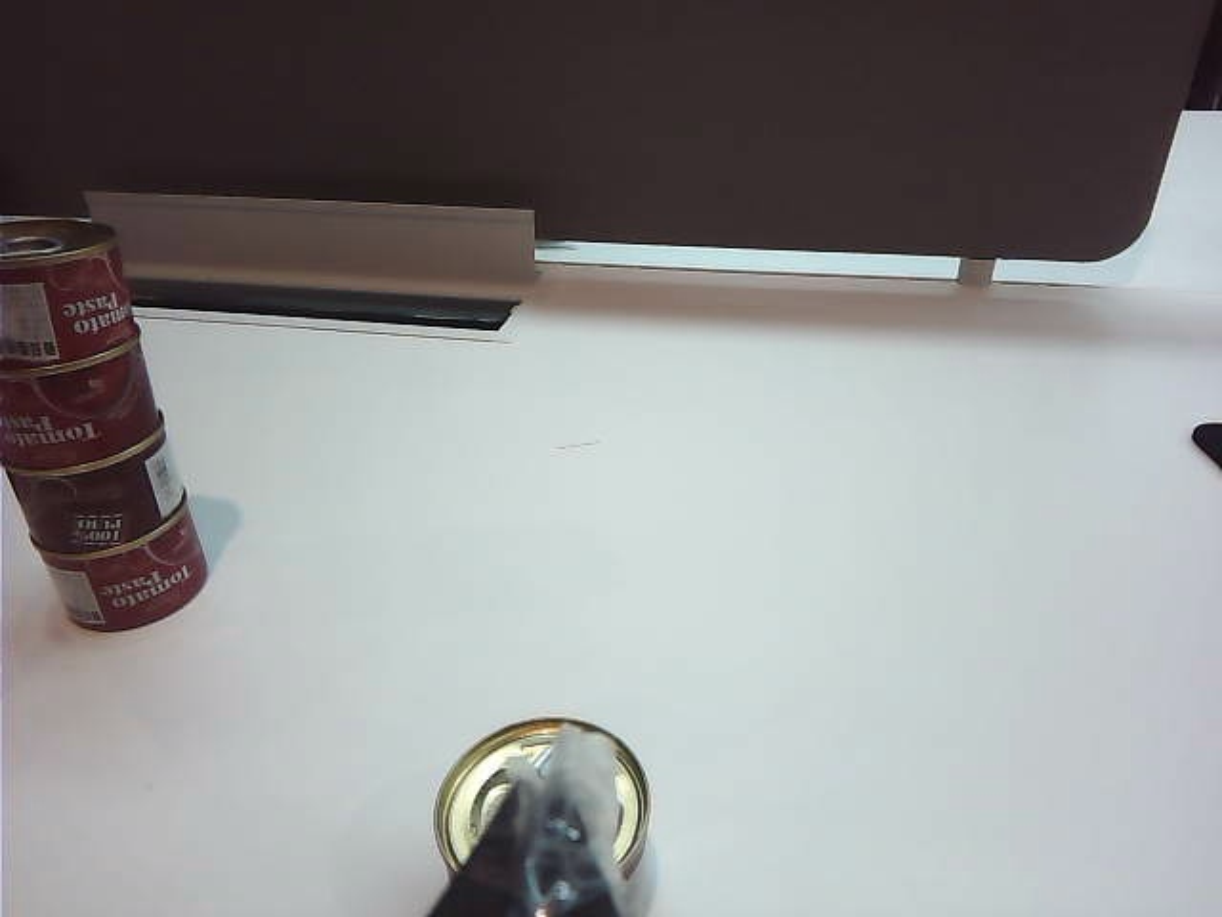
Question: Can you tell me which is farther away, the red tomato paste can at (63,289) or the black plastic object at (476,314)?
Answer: the black plastic object

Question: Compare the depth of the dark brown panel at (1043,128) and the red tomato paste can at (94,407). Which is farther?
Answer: the dark brown panel

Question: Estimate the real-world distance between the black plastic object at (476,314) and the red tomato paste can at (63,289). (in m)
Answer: 0.337 meters

